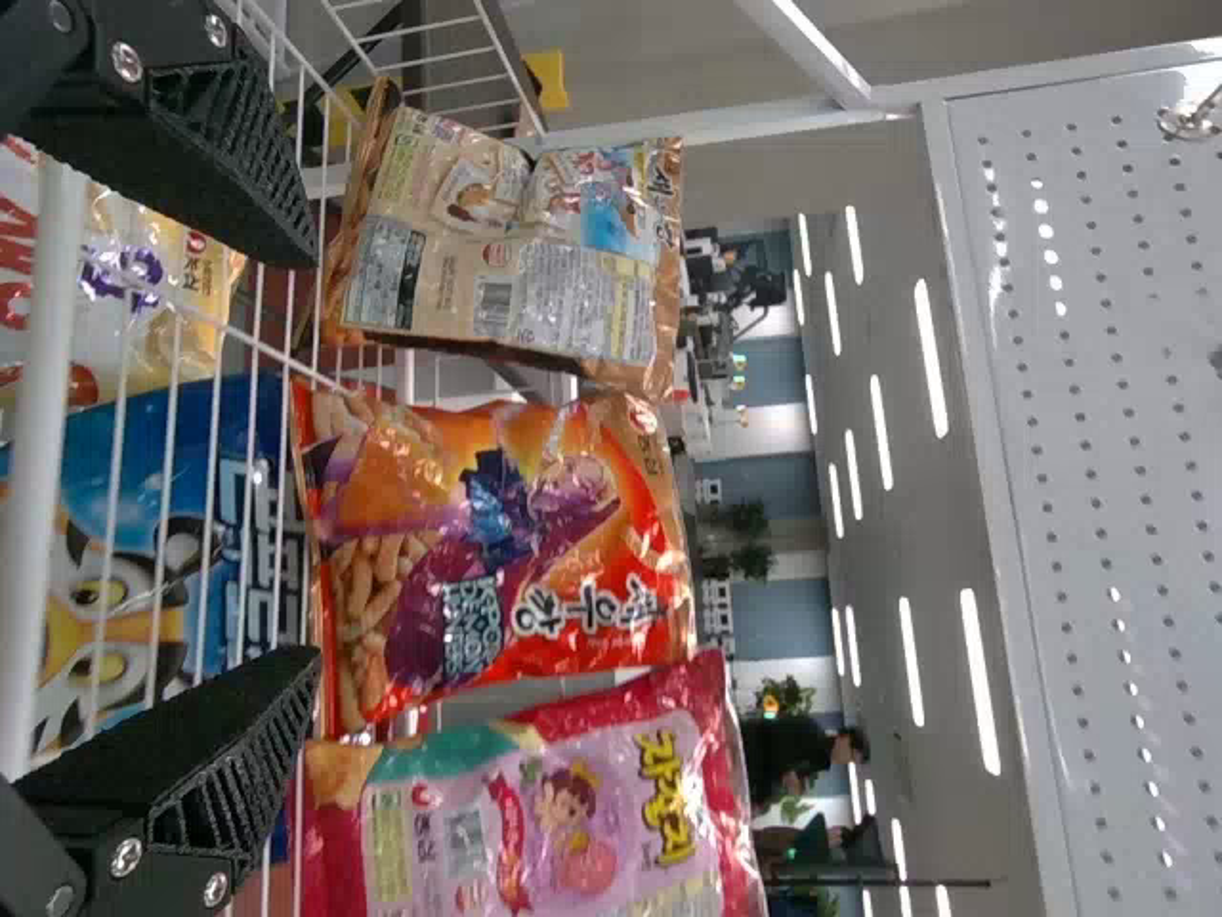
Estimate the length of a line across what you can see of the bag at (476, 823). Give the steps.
Real size: about 22.9 cm
Edges: (300, 851), (745, 781)
Size in the image = sqrt((745 - 300)^2 + (851 - 781)^2) = 450 px
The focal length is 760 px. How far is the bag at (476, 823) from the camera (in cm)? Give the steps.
Distance = focal length * real size / size in the image = 760 * 22.9 / 450 = 38.7 cm
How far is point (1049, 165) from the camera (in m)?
0.438
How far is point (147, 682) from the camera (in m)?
0.390
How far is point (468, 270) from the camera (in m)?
0.409
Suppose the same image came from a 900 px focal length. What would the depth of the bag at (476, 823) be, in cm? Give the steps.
Distance = focal length * real size / size in the image = 900 * 22.9 / 450 = 45.8 cm
